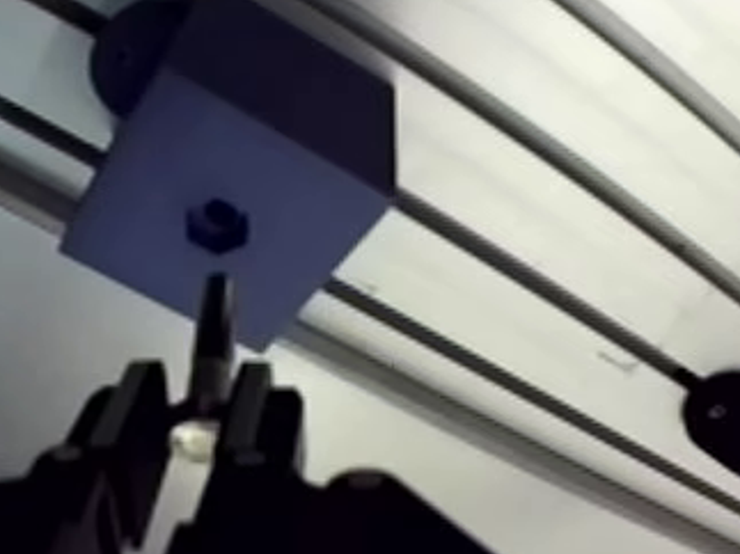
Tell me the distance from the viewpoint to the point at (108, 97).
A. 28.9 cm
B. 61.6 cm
A. 28.9 cm
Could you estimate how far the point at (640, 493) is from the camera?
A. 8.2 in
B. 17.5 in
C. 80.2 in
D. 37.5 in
B. 17.5 in
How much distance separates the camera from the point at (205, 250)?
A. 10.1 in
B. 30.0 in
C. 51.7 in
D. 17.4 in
A. 10.1 in
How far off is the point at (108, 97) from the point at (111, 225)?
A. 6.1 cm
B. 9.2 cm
A. 6.1 cm
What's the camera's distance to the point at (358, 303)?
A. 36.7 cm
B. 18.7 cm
A. 36.7 cm
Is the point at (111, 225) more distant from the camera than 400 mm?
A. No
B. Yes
A. No
